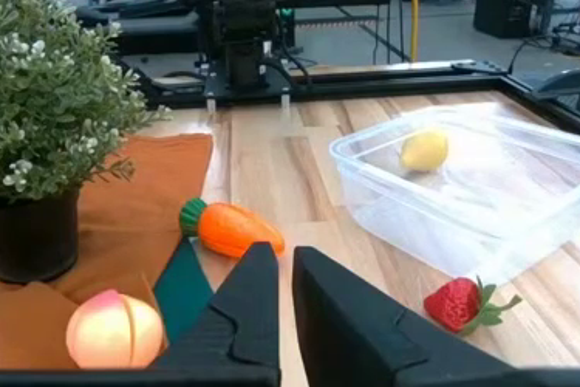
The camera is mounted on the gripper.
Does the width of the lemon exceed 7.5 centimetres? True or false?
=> False
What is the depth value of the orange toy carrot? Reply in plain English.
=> Depth: 38.8 centimetres.
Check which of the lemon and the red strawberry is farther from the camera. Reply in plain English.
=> The lemon is farther.
